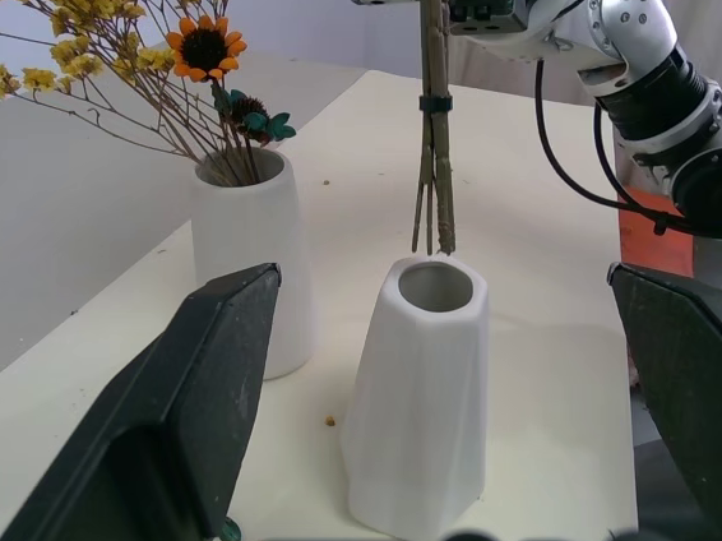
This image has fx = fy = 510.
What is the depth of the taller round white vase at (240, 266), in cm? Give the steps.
True size ~ 5.9 cm
Edge pixels: (197, 273), (307, 256)
Size in pixels = sqrt((307 - 197)**2 + (273 - 256)**2) = 111 px
Distance = focal length * true size / size in pixels = 510 * 5.9 / 111 = 27.1 cm
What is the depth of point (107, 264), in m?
0.386
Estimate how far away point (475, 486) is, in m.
0.238
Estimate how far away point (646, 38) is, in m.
0.278
